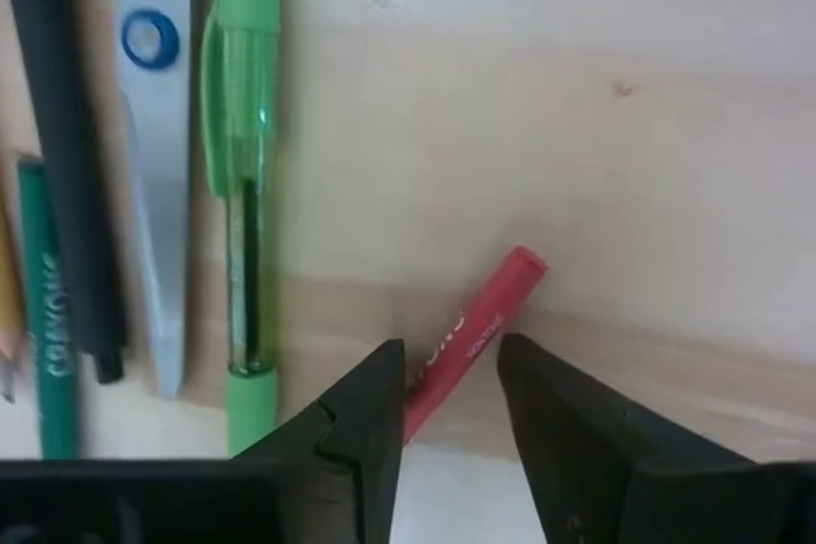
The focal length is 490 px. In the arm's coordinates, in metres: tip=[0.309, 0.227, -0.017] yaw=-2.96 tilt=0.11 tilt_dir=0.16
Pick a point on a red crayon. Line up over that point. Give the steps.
Red crayon: pixel (479, 327)
Spot straight below the gripper: (459, 358)
Error right in the image ≈ 0.003 m
Error up in the image ≈ 0.013 m
Image right, in the arm's axes = (cos(yaw), sin(yaw)) = (cos(-2.96), sin(-2.96)) = (-0.984, -0.181)
Image up, in the arm's axes = (-sin(yaw), cos(yaw)) = (0.181, -0.984)
Move = error right × image right + error up × image up = 0.003 × (-0.984, -0.181) + 0.013 × (0.181, -0.984) = (-0.001, -0.013) m
Goal = tip + move = (0.309, 0.227) + (-0.001, -0.013) = (0.308, 0.214) m
Distance to move = √((-0.001)² + (-0.013)²) = 0.013 m
Lined up before the move (within 0.02 m)? 0.013 < 0.02, so yes
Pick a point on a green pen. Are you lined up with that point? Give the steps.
Green pen: pixel (244, 197)
Spot straight below the gripper: (459, 358)
Error right in the image ≈ -0.043 m
Error up in the image ≈ 0.037 m
Image right, in the arm's axes = (cos(yaw), sin(yaw)) = (cos(-2.96), sin(-2.96)) = (-0.984, -0.181)
Image up, in the arm's axes = (-sin(yaw), cos(yaw)) = (0.181, -0.984)
Move = error right × image right + error up × image up = -0.043 × (-0.984, -0.181) + 0.037 × (0.181, -0.984) = (0.049, -0.029) m
Goal = tip + move = (0.309, 0.227) + (0.049, -0.029) = (0.358, 0.198) m
Distance to move = √(0.049² + (-0.029)²) = 0.057 m
Lined up (within 0.02 m)? 0.057 ≥ 0.02, so no
